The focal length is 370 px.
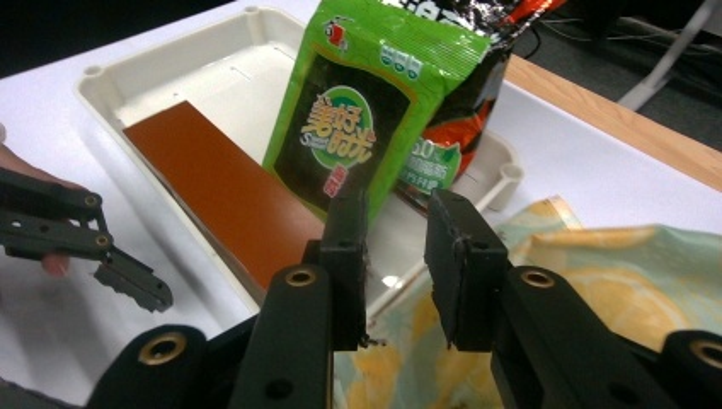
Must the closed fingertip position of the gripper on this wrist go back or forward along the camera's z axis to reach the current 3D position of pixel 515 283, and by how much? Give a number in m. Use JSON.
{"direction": "back", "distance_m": 0.045}

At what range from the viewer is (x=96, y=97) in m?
0.32

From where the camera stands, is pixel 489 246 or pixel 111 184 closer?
pixel 489 246

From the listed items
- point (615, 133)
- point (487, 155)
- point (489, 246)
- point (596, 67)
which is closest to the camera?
point (489, 246)

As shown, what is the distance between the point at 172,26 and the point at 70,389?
1.257 ft

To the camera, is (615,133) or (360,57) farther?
(615,133)

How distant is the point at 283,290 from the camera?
0.07 metres

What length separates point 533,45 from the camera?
162.1 cm

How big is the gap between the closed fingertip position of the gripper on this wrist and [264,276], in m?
0.09

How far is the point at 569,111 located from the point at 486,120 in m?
0.21

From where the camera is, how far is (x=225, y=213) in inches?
8.08

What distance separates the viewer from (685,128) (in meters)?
1.29

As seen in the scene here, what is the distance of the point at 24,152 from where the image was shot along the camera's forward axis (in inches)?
12.02

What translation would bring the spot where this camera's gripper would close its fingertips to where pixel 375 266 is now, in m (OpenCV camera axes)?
(0.001, 0.036, 0.137)

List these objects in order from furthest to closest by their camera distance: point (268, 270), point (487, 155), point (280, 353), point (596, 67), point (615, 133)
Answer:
point (596, 67) > point (615, 133) > point (487, 155) > point (268, 270) > point (280, 353)

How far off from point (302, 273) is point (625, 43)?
209.7cm

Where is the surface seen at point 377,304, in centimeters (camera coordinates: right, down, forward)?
(0.9, 5.3, 19.6)

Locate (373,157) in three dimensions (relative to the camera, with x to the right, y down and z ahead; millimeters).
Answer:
(8, -27, 216)

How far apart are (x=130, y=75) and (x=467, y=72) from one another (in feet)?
1.02

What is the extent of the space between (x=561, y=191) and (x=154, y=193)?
0.32 m

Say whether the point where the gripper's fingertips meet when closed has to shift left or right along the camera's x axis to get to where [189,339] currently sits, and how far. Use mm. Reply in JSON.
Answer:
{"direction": "left", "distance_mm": 35}

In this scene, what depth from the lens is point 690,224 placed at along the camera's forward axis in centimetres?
28.0

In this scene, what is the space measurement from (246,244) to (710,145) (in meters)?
1.64

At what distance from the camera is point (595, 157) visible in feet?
1.05

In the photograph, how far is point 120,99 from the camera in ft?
1.11

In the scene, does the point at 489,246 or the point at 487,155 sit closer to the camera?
the point at 489,246

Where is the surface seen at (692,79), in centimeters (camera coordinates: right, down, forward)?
(129.6, -48.7, 143.8)
